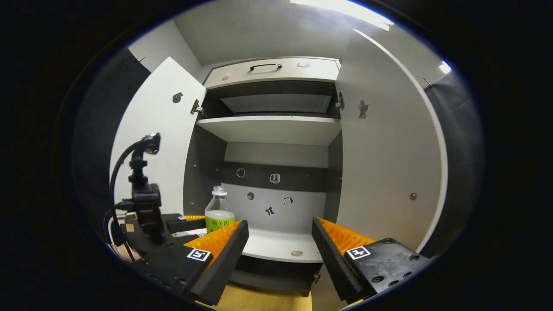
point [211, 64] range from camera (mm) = 1470
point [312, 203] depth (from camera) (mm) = 555
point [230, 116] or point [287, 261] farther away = point [230, 116]
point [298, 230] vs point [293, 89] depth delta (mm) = 122
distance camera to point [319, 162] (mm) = 576
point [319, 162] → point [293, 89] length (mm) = 354
